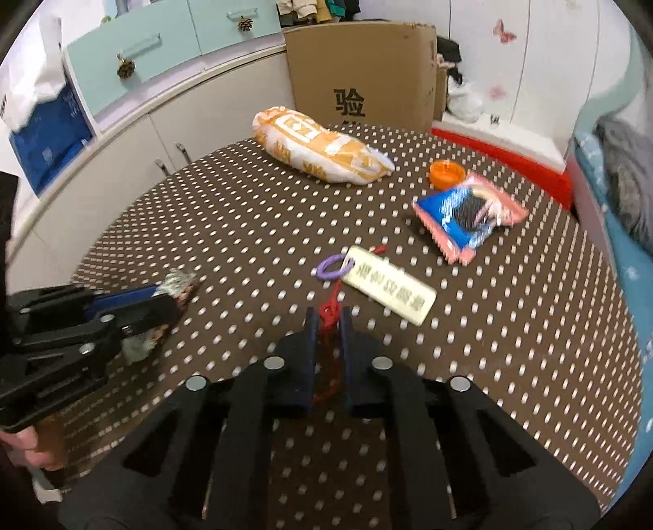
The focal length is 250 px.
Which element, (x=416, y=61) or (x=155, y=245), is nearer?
(x=155, y=245)

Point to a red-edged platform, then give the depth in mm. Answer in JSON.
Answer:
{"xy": [503, 155], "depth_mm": 810}

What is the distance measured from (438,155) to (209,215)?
219 millimetres

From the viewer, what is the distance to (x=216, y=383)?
0.074 metres

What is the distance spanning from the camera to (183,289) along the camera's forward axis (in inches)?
5.54

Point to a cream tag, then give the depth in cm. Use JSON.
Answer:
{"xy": [388, 286], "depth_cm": 13.1}

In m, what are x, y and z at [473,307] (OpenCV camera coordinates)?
(0.084, 0.025, 0.125)

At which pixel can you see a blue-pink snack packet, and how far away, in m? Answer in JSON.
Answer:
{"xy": [470, 214], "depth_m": 0.142}

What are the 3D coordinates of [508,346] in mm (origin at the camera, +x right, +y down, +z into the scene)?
(99, 46, 106)

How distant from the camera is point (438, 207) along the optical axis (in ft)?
0.476

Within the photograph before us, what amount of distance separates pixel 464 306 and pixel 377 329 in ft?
0.170

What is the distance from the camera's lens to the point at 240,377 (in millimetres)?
72

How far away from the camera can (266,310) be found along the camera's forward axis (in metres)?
0.141

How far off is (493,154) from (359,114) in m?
0.630

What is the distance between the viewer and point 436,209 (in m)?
0.145

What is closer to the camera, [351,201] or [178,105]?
[351,201]

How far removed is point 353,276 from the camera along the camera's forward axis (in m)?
0.137

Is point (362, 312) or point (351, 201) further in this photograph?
point (351, 201)

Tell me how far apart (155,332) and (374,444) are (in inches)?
5.45

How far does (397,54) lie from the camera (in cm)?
48.1

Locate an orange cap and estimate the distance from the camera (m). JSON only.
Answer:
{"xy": [447, 173], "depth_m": 0.174}

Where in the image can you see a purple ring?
(329,262)

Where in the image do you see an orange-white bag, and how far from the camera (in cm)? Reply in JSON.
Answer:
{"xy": [318, 149], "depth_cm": 17.6}
